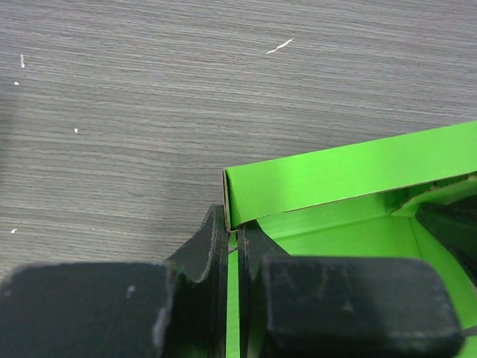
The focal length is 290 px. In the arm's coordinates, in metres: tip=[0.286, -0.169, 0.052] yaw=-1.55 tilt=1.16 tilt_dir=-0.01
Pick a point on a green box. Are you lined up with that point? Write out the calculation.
Green box: pixel (425, 165)
Spot straight below the gripper: (232, 216)
Gap right in the picture ≈ 0.070 m
Gap up in the picture ≈ 0.012 m
Picture right, in the arm's axes = (cos(yaw), sin(yaw)) = (cos(-1.55), sin(-1.55)) = (0.021, -1.000)
Picture up, in the arm's axes = (-sin(yaw), cos(yaw)) = (1.000, 0.021)
Move = gap right × picture right + gap up × picture up = 0.070 × (0.021, -1.000) + 0.012 × (1.000, 0.021) = (0.013, -0.070) m
Goal = tip + move = (0.286, -0.169) + (0.013, -0.070) = (0.299, -0.239) m
Distance to move = √(0.013² + (-0.070)²) = 0.071 m
Lined up (within 0.02 m)? 0.071 ≥ 0.02, so no
